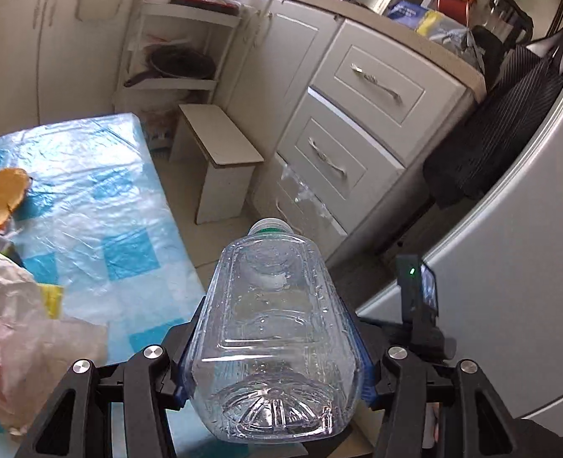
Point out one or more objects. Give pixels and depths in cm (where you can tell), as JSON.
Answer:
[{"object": "crinkled plastic bag", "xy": [2, 324]}, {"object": "clear plastic bottle", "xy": [274, 333]}, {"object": "drawers", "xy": [358, 123], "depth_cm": 52.7}]

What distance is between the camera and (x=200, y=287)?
0.240 metres

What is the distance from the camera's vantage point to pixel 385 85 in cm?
44.8

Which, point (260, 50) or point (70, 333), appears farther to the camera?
point (260, 50)

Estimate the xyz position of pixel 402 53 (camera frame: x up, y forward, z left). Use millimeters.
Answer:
(359, 394, -250)

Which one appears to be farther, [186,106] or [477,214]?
[186,106]

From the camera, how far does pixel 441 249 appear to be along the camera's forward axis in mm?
338

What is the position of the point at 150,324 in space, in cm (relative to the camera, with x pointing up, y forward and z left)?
(-8.4, 19.4, 11.4)

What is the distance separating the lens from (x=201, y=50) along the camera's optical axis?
2.885 feet

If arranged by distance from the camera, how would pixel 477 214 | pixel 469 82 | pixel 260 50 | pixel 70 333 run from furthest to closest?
pixel 260 50
pixel 469 82
pixel 477 214
pixel 70 333

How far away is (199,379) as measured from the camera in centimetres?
6.4

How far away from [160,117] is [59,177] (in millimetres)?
757

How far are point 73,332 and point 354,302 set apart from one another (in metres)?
0.899

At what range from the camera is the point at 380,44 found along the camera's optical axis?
1.379 ft

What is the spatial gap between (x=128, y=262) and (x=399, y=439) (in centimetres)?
25.8

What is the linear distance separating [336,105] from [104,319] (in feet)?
1.977

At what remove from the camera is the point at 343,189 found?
1.959 feet

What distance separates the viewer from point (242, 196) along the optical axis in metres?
0.862
